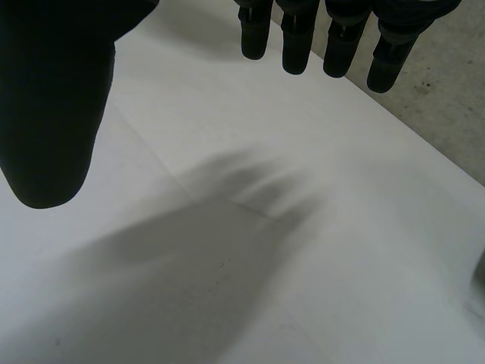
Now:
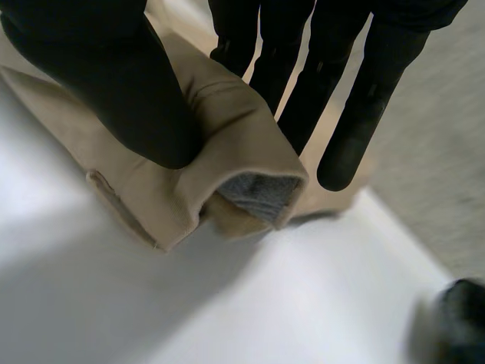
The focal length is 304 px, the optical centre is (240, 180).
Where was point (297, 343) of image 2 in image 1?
[377, 260]
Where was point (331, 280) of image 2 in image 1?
[404, 219]
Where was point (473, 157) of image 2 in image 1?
out of view
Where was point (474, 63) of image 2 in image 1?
out of view
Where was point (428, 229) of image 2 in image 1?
out of view
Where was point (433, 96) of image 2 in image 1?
out of view
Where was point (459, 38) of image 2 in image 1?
out of view
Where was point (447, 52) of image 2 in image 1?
out of view
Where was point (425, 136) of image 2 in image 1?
out of view
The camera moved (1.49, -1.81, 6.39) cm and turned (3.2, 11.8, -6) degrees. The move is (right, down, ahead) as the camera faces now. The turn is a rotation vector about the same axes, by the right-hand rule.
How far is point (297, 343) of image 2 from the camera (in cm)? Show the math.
Same point in image 1: (377, 260)
Lens distortion: small
Without the rotation = (377, 260) rotated by (-3.2, -11.8, 6) degrees = (300, 283)
Parallax in y = 283 - 343 = -60 px
Pixels from centre = 283 - 180 = 103 px
Depth = (focal length * move down - pixels from centre * move ahead) / parallax = (304 * (-1.81) - 103 * 6.39) / (-60) = (-550.24 - 658.17) / (-60) = -1208.41 / (-60) = 20.1 cm
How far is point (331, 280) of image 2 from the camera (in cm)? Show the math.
Same point in image 1: (404, 219)
Lens distortion: small
Without the rotation = (404, 219) rotated by (-3.2, -11.8, 6) degrees = (326, 245)
Parallax in y = 245 - 280 = -35 px
Pixels from centre = 245 - 180 = 65 px
Depth = (focal length * move down - pixels from centre * move ahead) / parallax = (304 * (-1.81) - 65 * 6.39) / (-35) = (-550.24 - 415.35) / (-35) = -965.59 / (-35) = 27.6 cm
